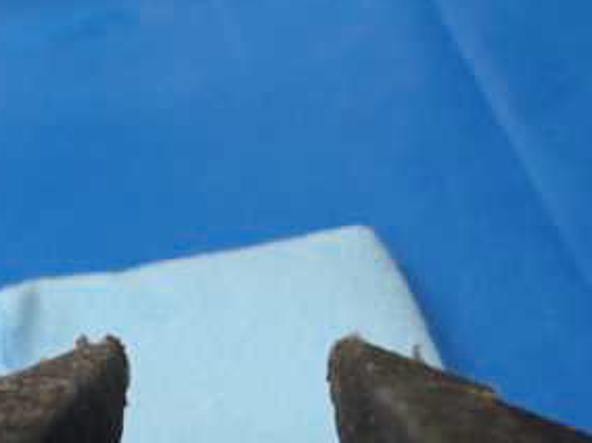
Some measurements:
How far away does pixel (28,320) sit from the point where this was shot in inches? 17.5
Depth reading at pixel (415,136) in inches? 21.2
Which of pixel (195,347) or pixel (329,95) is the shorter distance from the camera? pixel (195,347)
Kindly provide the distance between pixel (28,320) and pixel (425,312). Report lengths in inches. 5.3
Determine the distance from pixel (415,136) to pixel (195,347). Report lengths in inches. 5.6
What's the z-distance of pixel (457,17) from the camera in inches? 23.4
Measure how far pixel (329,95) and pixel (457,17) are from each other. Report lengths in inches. 3.0
